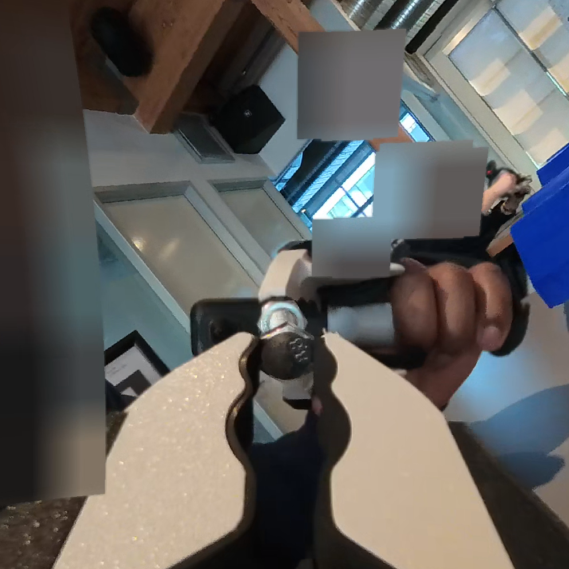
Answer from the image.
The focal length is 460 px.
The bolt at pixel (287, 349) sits 5.3 in from the camera.
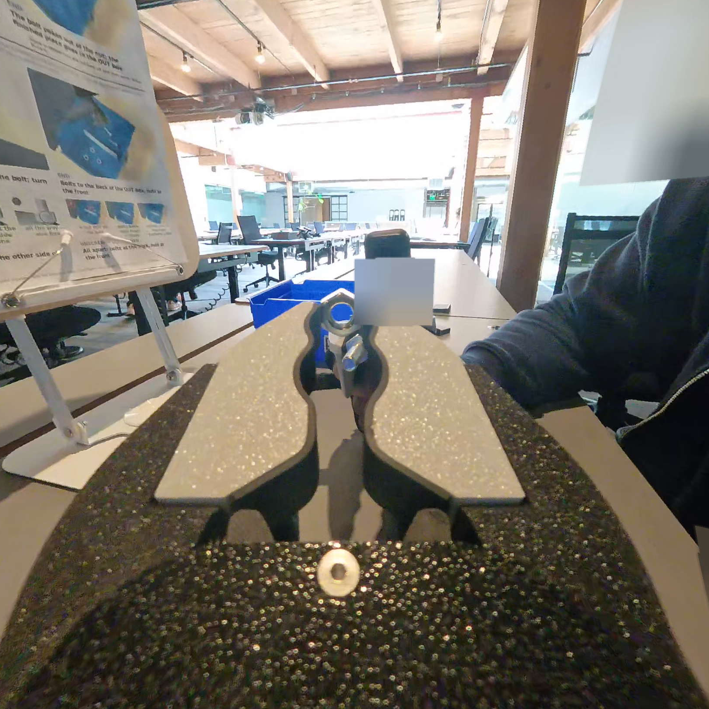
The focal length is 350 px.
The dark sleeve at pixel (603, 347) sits 16.3 in from the camera.
